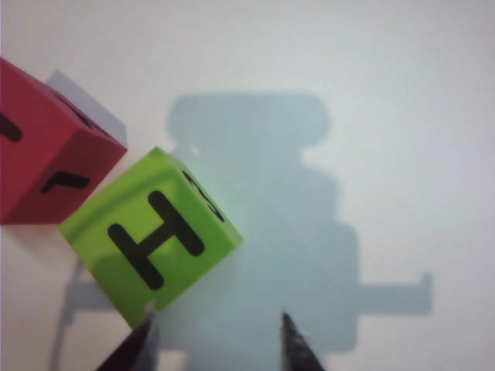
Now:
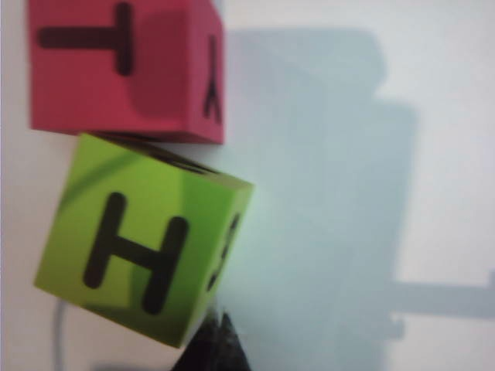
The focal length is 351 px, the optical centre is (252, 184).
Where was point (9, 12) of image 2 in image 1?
out of view
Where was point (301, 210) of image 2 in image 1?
hidden
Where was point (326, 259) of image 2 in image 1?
hidden
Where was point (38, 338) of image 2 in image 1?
out of view
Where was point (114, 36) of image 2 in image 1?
out of view
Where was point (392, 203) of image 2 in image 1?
hidden
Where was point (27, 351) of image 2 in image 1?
out of view
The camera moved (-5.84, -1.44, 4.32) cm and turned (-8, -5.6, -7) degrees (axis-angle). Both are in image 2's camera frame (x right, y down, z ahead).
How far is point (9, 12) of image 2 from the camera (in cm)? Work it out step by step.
In image 1: out of view, so can't triangulate
Depth by eye ≈ 16.2 cm
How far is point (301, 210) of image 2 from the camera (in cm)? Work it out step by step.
In image 1: hidden, so can't triangulate
Depth by eye ≈ 15.0 cm
